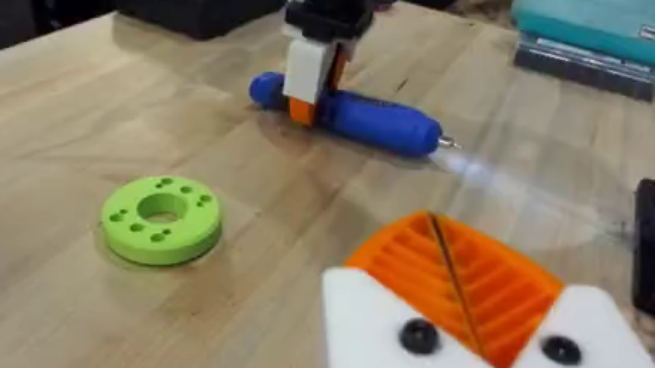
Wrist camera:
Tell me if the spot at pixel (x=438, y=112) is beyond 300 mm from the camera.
Yes.
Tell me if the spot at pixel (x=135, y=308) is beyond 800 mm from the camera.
No.
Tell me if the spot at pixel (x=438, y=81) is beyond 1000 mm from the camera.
No.
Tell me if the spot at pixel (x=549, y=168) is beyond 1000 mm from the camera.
No.
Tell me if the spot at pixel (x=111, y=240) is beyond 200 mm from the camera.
Yes.
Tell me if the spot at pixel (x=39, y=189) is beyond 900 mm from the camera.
No.
